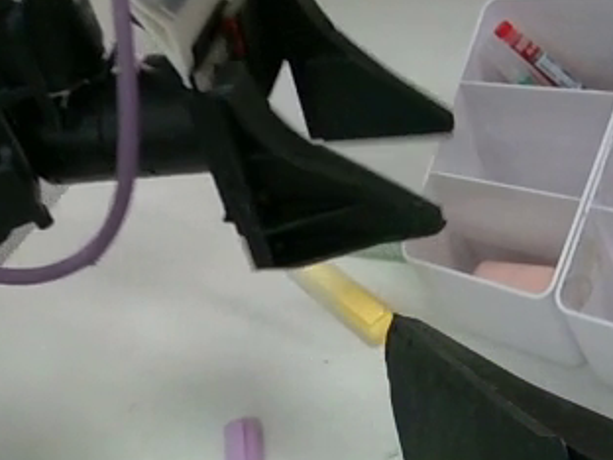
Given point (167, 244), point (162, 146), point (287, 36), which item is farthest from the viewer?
point (167, 244)

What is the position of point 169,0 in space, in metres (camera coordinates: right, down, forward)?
(-0.052, -0.087, 0.292)

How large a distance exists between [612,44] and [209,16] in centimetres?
23.6

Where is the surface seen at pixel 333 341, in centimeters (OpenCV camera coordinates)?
(1.6, 7.5, 53.4)

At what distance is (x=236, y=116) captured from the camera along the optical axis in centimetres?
29.8

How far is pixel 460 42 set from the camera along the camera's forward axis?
2.240 ft

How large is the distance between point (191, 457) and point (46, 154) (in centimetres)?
26.8

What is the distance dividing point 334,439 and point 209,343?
0.146 m

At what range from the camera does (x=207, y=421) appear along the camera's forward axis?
1.768 ft

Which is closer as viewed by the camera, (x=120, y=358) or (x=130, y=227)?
(x=120, y=358)

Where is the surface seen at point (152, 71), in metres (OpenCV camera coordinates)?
(-0.069, -0.070, 0.340)

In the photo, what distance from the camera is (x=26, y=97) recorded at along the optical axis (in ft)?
1.059

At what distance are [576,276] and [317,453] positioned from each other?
0.188m

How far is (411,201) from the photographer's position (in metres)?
0.336

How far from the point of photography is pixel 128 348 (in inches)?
24.75

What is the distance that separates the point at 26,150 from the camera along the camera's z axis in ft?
1.103

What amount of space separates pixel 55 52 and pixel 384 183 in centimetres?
14.8

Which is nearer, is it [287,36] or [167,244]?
[287,36]

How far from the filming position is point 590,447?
0.292 ft

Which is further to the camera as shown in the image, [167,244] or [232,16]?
[167,244]

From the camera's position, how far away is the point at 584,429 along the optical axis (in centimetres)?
9.5

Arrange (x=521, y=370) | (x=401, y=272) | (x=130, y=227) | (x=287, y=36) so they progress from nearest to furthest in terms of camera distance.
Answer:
(x=287, y=36) → (x=521, y=370) → (x=401, y=272) → (x=130, y=227)

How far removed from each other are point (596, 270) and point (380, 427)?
154 mm
